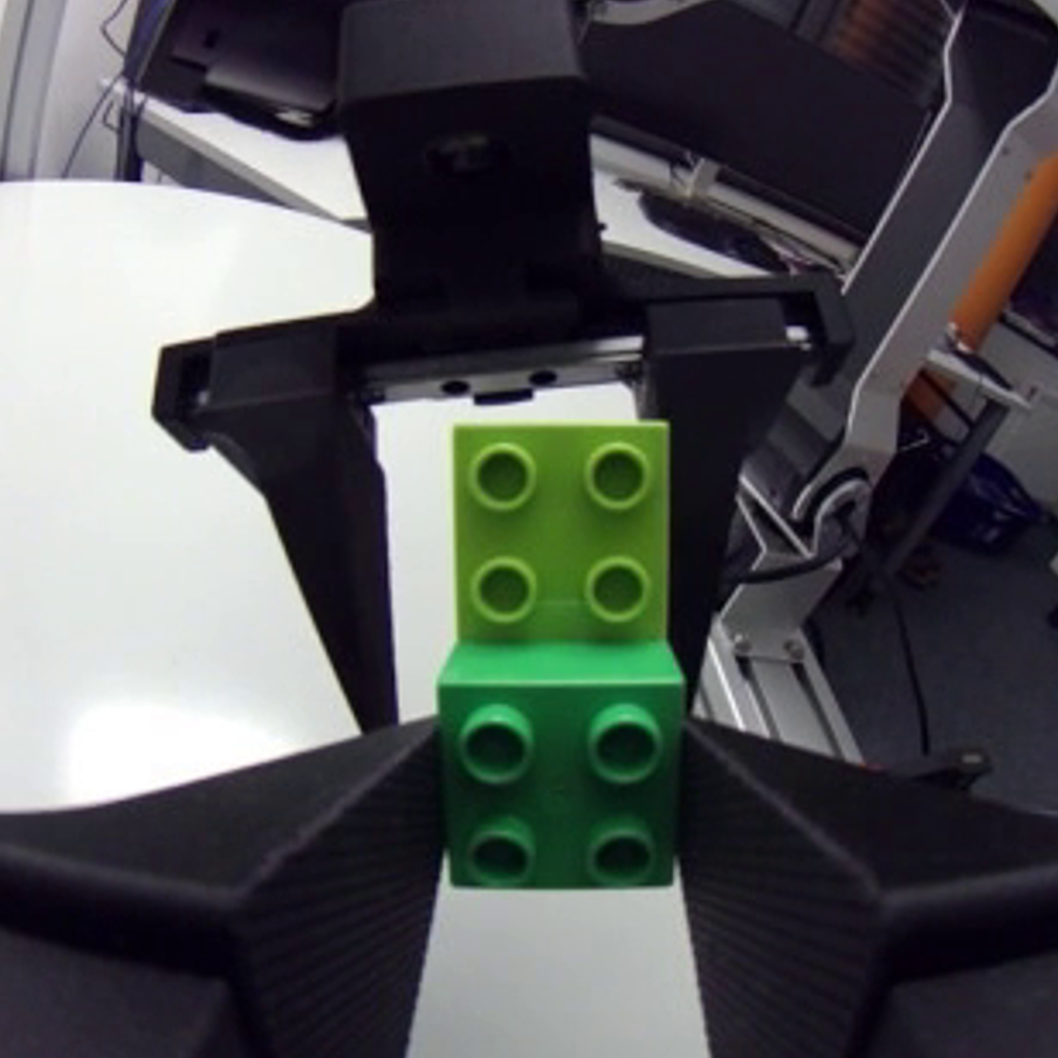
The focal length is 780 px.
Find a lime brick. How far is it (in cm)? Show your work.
Position in the image: (558, 482)
Endpoints: (455, 532), (668, 532)
Apparent size = 668 - 455 = 213 px
Real size ≈ 3.0 cm
Distance = focal length * real size / apparent size = 780 * 3.0 / 213 = 11.0 cm
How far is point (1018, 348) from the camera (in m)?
2.752
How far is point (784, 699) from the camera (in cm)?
40.4
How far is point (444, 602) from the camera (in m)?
0.425
